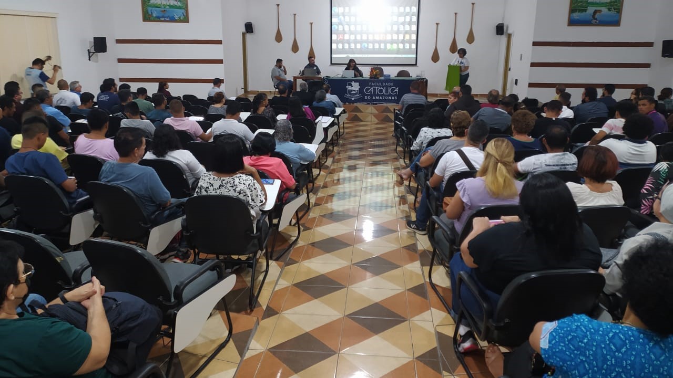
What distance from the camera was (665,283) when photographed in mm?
1263

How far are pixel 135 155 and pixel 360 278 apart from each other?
1.82m

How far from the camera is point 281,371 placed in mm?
2531

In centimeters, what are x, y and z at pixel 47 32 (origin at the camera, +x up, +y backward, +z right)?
(326, -996, -602)

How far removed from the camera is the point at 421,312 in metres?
3.12

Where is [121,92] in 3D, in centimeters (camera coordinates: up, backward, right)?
(139, -687, -309)

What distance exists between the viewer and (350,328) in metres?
2.93

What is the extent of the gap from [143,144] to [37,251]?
1.28 metres

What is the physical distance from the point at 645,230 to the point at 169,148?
126 inches

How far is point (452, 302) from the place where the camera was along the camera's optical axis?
2.66 m

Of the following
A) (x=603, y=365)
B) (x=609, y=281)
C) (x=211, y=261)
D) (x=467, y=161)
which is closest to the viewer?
(x=603, y=365)

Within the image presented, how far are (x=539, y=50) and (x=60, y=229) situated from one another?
10.2 m

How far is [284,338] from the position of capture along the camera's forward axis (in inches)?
111

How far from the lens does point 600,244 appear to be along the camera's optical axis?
272cm

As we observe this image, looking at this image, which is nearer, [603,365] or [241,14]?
[603,365]

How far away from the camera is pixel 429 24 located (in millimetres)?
13484

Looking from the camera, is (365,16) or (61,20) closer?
(61,20)

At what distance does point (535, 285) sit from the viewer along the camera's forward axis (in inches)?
74.0

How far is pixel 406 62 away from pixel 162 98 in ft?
29.8

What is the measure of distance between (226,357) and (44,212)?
171 cm

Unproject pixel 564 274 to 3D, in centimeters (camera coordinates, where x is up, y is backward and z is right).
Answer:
(-33, -184, 88)

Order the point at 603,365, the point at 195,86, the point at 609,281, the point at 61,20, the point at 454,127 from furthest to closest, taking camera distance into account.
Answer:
1. the point at 195,86
2. the point at 61,20
3. the point at 454,127
4. the point at 609,281
5. the point at 603,365

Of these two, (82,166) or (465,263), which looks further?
(82,166)
